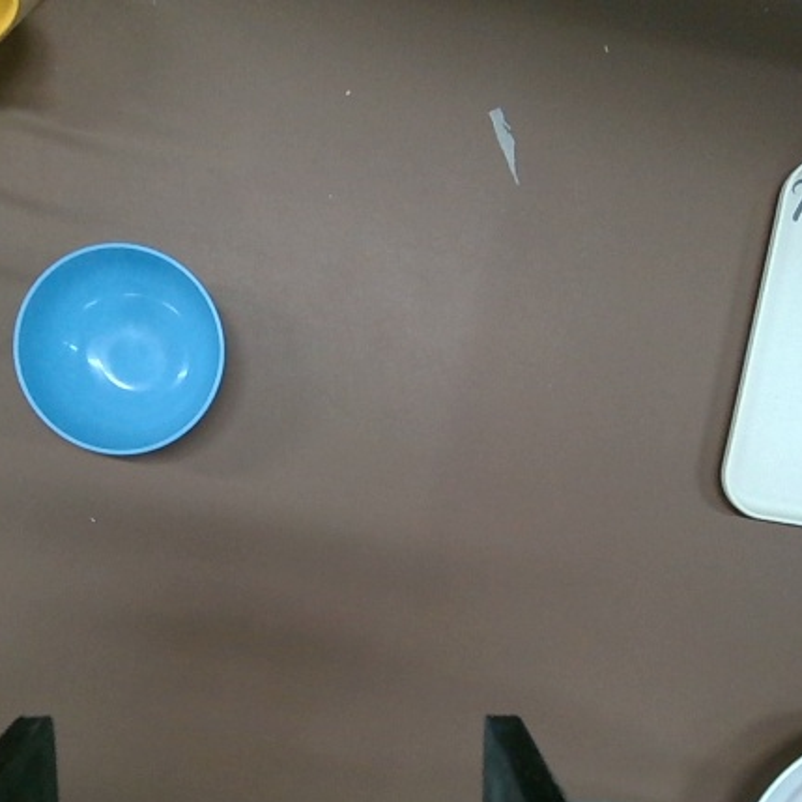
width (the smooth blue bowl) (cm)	13.2
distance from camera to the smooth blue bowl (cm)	49.7
